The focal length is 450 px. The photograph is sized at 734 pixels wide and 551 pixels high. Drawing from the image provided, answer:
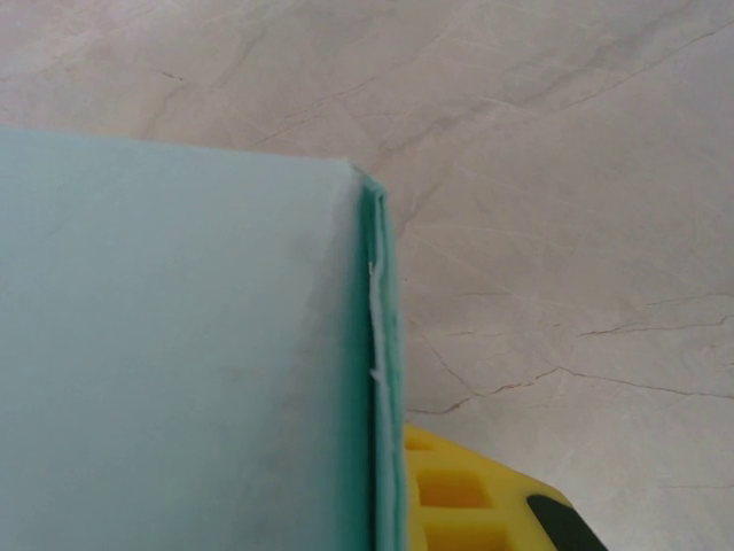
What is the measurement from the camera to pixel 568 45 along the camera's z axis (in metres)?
0.197

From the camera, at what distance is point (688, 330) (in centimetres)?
17.0

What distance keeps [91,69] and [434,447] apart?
342 mm

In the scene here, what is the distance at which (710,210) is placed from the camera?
0.172 meters

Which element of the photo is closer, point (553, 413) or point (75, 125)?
point (553, 413)

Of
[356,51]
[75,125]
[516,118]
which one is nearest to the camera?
[516,118]

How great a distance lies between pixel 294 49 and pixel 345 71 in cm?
3.6

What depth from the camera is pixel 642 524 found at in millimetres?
168

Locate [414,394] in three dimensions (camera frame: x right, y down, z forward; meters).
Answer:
(0.024, 0.053, 0.202)

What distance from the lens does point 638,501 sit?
0.169m

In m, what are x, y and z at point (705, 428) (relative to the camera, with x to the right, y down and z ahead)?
(0.127, 0.056, 0.164)

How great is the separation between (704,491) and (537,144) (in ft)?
0.487

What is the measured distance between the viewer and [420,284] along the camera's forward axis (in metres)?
0.208

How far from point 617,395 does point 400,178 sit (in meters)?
0.131

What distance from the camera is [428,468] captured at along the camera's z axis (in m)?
0.071

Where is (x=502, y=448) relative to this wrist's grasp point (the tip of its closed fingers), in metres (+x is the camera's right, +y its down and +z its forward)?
(0.057, 0.036, 0.094)

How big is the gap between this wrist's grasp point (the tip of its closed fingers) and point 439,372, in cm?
11.2

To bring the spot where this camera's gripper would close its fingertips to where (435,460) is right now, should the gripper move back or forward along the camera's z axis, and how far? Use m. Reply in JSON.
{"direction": "back", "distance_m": 0.020}

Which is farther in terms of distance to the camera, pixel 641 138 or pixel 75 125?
pixel 75 125

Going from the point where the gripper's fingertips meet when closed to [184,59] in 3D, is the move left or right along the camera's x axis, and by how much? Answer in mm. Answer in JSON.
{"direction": "left", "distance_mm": 110}

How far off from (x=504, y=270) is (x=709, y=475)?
10.4cm

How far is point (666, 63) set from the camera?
0.601ft

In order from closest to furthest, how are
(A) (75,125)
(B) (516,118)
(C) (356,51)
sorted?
(B) (516,118) < (C) (356,51) < (A) (75,125)

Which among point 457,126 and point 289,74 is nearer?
point 457,126

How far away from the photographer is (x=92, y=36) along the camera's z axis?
0.305 meters

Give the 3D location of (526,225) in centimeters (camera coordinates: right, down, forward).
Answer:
(7.2, -2.2, 19.4)

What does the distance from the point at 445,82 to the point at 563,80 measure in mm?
52
